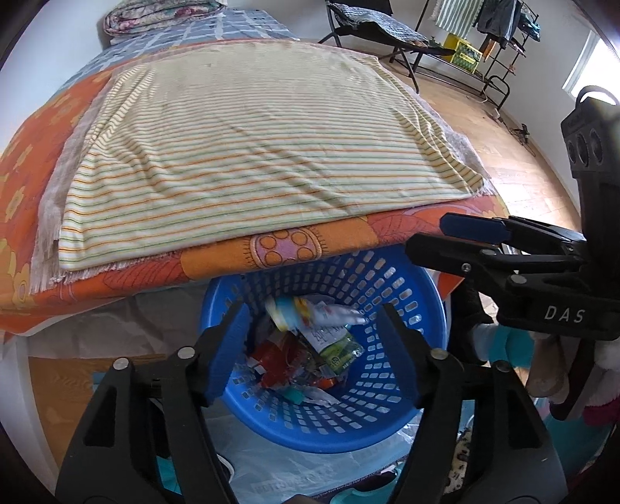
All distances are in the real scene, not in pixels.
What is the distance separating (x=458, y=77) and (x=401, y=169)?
267.3cm

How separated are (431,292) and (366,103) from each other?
11.11 inches

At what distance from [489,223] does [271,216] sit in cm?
16.9

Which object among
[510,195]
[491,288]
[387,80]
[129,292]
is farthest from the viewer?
[510,195]

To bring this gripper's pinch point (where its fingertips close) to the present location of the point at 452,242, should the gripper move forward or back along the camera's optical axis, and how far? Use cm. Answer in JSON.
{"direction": "back", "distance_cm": 2.0}

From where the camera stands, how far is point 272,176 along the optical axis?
20.4 cm

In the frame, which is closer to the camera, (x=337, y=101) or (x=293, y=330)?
(x=337, y=101)

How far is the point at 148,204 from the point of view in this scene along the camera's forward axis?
16.6 cm

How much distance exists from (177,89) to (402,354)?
0.385 meters

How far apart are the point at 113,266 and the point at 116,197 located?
0.215ft

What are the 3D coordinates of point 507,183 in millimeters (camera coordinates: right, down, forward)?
(1068, -333, 939)

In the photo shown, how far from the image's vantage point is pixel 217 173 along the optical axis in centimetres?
19.3

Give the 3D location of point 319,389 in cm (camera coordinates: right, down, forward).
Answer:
(1.3, 23.1, 33.2)

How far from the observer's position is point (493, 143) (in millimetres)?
1147

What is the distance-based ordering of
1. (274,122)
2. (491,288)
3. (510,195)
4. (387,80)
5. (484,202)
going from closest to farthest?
(491,288) < (274,122) < (484,202) < (387,80) < (510,195)

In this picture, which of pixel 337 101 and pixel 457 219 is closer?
pixel 457 219

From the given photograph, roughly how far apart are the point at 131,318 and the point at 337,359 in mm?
419

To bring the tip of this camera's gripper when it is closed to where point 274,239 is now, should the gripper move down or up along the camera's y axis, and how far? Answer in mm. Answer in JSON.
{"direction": "up", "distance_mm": 39}

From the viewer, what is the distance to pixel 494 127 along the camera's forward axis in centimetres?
135.0

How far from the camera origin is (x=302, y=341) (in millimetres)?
331

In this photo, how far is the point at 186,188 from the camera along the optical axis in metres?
0.180

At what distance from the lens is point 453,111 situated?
3.995ft

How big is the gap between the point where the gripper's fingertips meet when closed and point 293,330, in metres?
0.224

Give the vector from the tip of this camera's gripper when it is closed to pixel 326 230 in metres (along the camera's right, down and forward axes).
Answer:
(0.013, -0.046, 0.064)

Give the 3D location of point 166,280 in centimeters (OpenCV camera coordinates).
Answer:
(-10.6, 2.6, 15.1)

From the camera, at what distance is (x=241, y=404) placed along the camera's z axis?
163mm

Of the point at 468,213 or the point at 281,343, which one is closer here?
the point at 468,213
